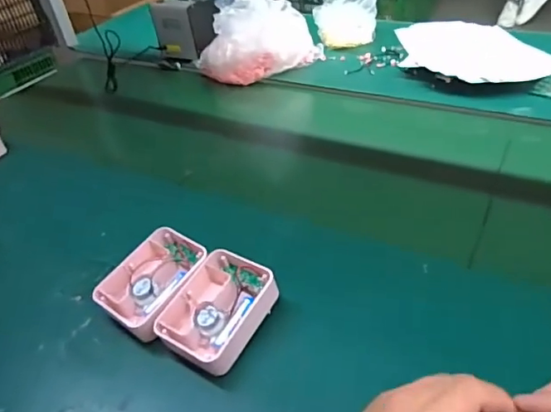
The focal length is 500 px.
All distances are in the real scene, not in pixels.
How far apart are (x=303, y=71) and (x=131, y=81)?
423 millimetres

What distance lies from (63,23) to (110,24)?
10.52 inches

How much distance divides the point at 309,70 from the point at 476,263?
675mm

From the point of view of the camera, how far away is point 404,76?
1.06m

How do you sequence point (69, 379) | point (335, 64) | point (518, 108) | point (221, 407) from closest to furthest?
1. point (221, 407)
2. point (69, 379)
3. point (518, 108)
4. point (335, 64)

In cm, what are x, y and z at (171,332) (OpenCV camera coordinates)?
(-11.9, 14.4, 60.9)

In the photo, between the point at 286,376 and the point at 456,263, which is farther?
the point at 456,263

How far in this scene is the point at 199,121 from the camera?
1127 mm

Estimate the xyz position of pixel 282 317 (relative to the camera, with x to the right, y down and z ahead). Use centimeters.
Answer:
(1.1, 13.4, 63.0)

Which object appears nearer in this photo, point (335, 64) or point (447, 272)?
point (447, 272)

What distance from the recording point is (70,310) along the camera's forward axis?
2.286 ft

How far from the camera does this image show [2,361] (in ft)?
2.14

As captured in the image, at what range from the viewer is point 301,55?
1.17 metres

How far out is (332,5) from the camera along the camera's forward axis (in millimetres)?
1200

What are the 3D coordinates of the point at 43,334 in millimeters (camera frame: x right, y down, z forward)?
(-288, 157, 671)

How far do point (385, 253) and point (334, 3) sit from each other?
0.78m

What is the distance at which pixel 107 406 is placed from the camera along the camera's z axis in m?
0.59

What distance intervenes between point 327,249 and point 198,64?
755 mm

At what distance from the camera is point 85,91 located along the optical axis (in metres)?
1.57

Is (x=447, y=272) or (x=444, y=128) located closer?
(x=447, y=272)

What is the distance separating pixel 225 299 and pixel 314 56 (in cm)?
76.5

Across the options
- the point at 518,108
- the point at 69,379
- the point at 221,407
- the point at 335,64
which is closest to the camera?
the point at 221,407

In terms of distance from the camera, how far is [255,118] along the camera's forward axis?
3.650 ft
